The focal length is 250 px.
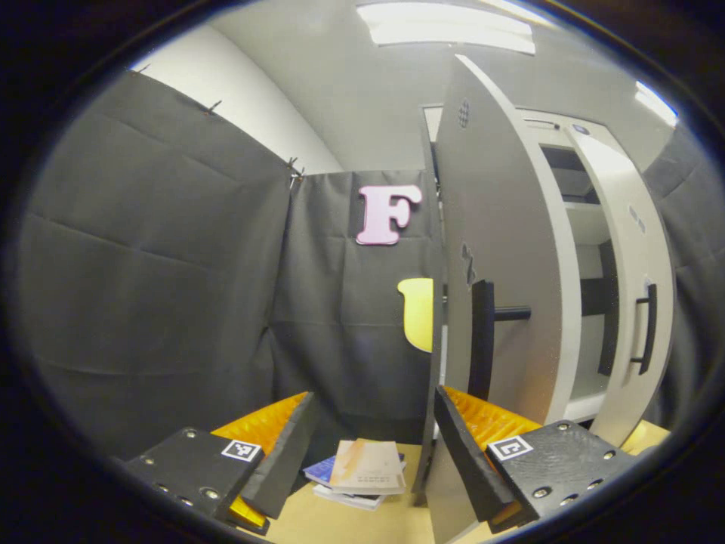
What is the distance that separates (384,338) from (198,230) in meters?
0.805

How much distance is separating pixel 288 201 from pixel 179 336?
2.941ft

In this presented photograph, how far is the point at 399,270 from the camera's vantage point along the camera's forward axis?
960mm

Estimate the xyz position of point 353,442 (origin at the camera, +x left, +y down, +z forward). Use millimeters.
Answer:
(37, 641, 615)

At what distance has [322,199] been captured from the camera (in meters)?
1.140

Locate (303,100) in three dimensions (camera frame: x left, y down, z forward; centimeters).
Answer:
(56.4, -180.3, 165.9)

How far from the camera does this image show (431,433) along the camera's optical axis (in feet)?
1.035

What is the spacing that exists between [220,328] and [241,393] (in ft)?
0.958

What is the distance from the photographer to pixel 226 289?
774 millimetres

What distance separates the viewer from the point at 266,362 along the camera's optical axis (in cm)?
87.3

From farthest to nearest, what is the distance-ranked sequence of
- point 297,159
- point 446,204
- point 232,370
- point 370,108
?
point 370,108 > point 297,159 > point 232,370 > point 446,204

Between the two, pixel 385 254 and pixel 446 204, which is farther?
pixel 385 254

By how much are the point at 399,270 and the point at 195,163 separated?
0.935 m

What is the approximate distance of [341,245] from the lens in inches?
41.14

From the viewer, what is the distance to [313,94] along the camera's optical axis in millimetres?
1582

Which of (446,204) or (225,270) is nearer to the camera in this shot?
(446,204)

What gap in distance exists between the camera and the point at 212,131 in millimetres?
688

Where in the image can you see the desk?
(354, 520)
